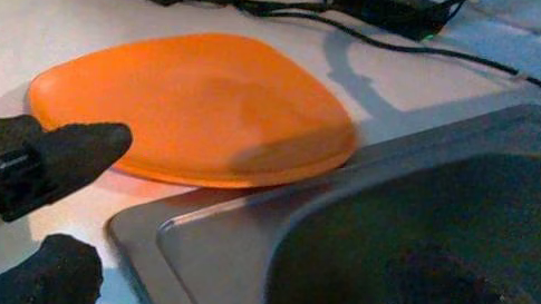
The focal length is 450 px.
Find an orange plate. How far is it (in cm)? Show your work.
Position in the image: (222, 113)
Edge pixels: (32, 110), (344, 110)
Size in the image = 344 − 32 = 312 px
True size ≈ 22.7 cm
Distance = focal length × true size / size in the image = 450 × 22.7 / 312 = 32.7 cm
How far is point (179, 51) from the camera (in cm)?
39.6
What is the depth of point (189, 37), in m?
0.410
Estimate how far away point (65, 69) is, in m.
0.356
